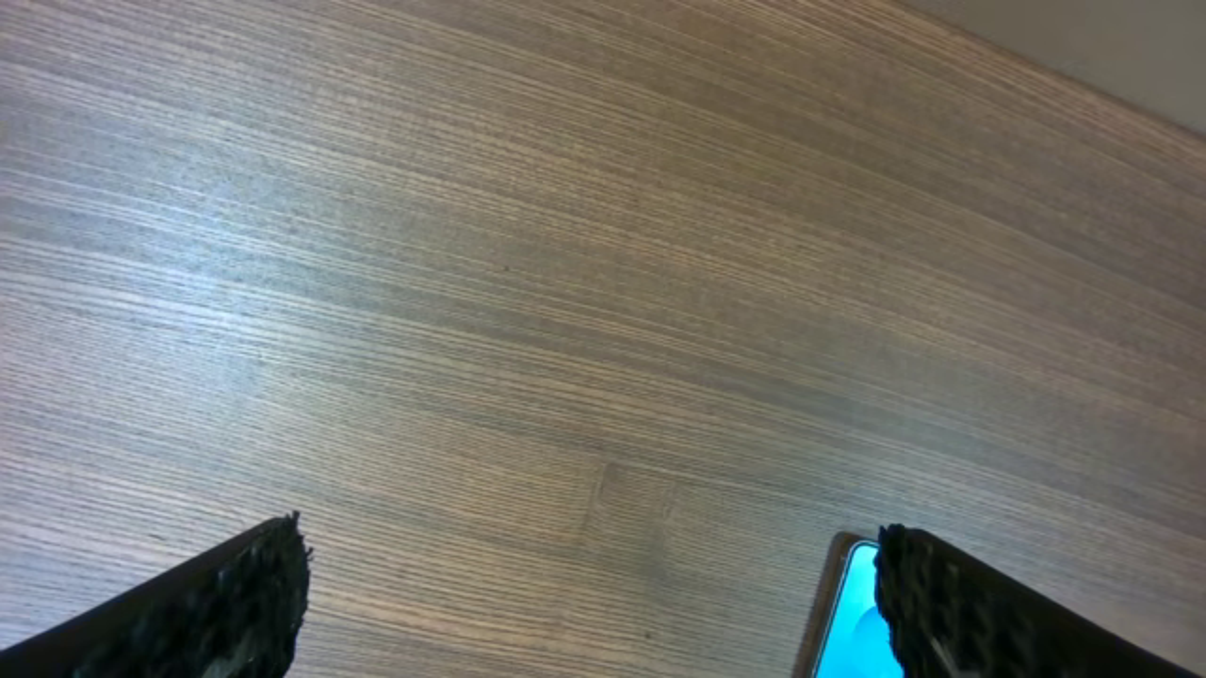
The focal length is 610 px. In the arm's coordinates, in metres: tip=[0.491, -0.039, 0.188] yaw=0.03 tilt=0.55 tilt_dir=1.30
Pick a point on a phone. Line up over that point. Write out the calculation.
Phone: at (848, 646)
Where the gripper would land: (526, 437)
Error right in the picture ~ 0.168 m
Error up in the picture ~ -0.109 m
Picture right, in the arm's axes = (cos(yaw), sin(yaw)) = (cos(0.03), sin(0.03)) = (1.000, 0.030)
Picture up, in the arm's axes = (-sin(yaw), cos(yaw)) = (-0.030, 1.000)
Move = error right * picture right + error up * picture up = 0.168 * (1.000, 0.030) + (-0.109) * (-0.030, 1.000) = (0.171, -0.104) m
New position = tip + move = (0.491, -0.039) + (0.171, -0.104) = (0.662, -0.143) m
Distance to move = sqrt(0.171**2 + (-0.104)**2) = 0.200 m
Lined up before the move (within 0.02 m)? 0.200 >= 0.02, so no
